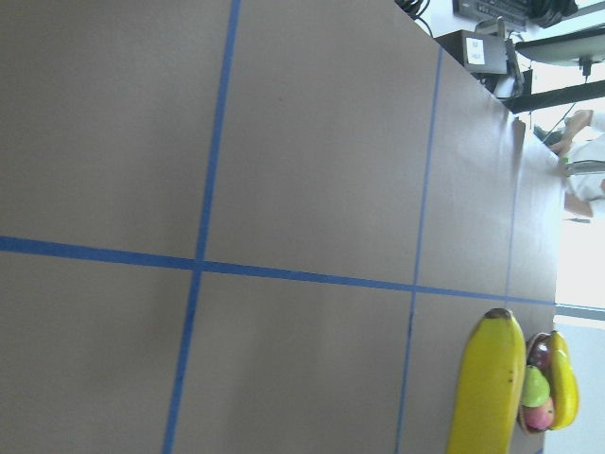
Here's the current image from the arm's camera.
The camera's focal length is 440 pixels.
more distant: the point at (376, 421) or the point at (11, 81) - the point at (376, 421)
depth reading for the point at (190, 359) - 400 millimetres
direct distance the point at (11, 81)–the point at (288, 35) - 282 millimetres
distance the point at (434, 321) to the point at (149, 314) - 506 millimetres
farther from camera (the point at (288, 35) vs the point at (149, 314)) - the point at (288, 35)
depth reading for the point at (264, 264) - 461 millimetres
